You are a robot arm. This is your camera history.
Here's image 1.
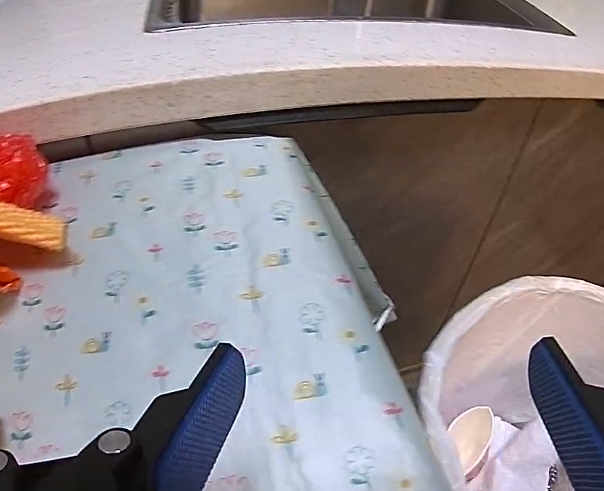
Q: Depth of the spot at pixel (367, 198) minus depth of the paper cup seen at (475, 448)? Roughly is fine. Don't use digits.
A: nine centimetres
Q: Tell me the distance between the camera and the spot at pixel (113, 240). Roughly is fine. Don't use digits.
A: thirty-three centimetres
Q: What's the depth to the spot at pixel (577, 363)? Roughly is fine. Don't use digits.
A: thirty-eight centimetres
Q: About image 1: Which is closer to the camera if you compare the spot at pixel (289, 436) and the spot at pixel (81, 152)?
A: the spot at pixel (289, 436)
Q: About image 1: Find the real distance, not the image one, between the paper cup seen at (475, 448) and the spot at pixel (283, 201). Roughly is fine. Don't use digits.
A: thirty-three centimetres
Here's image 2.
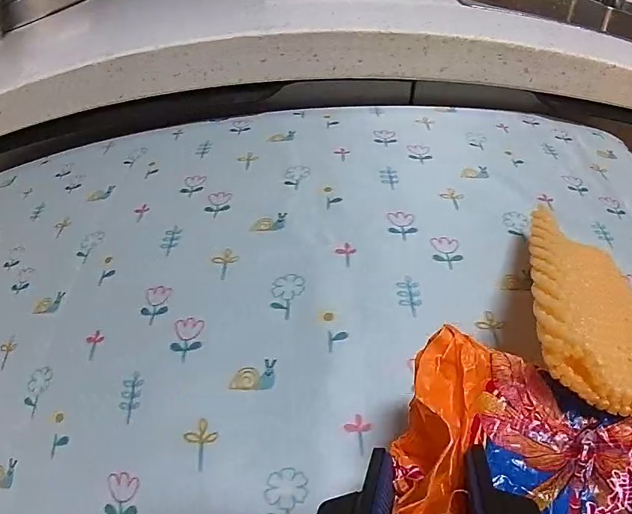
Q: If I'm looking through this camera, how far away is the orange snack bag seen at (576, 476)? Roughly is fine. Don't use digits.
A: ten centimetres
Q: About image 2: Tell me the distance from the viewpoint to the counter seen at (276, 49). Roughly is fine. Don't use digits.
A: thirty-two centimetres
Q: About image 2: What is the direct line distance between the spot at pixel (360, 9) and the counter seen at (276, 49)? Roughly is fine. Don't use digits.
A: nine centimetres
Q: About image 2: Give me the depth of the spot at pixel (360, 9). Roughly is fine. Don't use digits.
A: thirty-six centimetres
